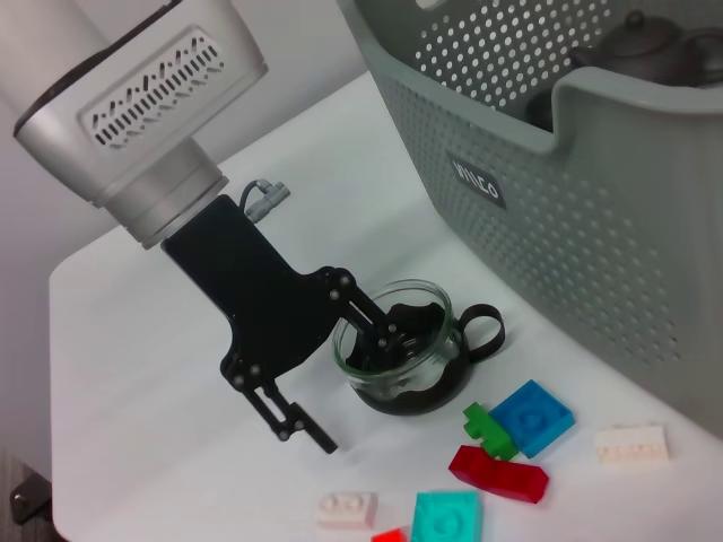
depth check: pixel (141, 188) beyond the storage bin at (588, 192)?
yes
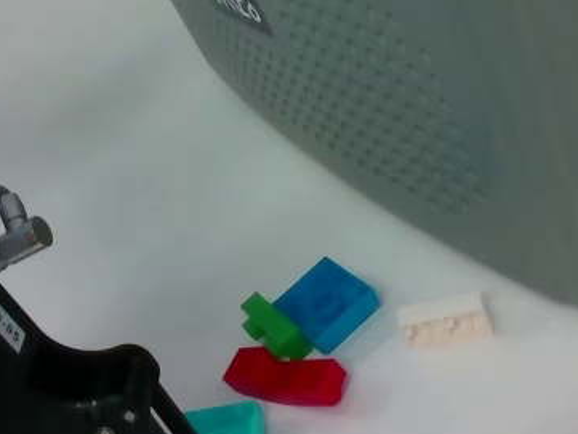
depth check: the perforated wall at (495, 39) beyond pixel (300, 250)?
no
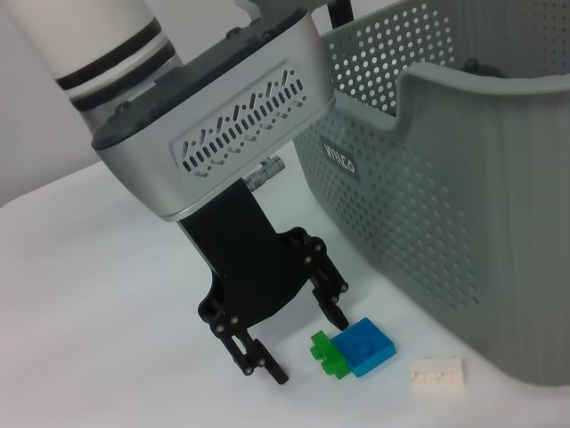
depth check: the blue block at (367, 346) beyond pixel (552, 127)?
yes
